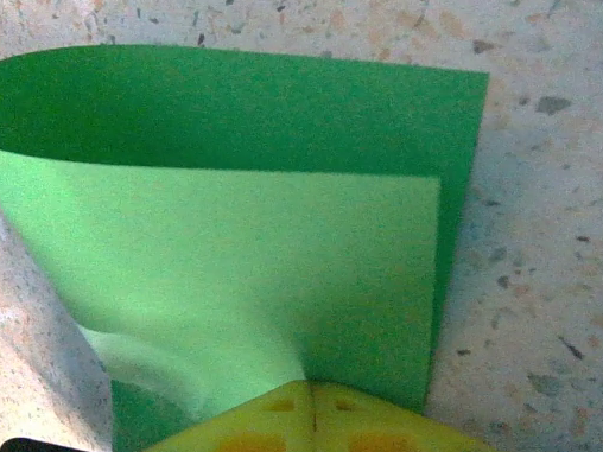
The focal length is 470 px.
Question: Would you say the spot at pixel (194, 21) or the spot at pixel (370, 68) is farther from the camera?
A: the spot at pixel (194, 21)
B: the spot at pixel (370, 68)
Answer: A

Question: At what distance from the camera does the spot at pixel (369, 6) appear?
A: 4 cm
B: 2 cm
C: 7 cm
D: 12 cm
Answer: C

Question: What depth does the camera see the spot at pixel (291, 407) at?
A: 4 cm
B: 8 cm
Answer: B

Question: 2.7 cm: is the spot at pixel (490, 112) farther than that from the camera?
A: Yes
B: No
Answer: A

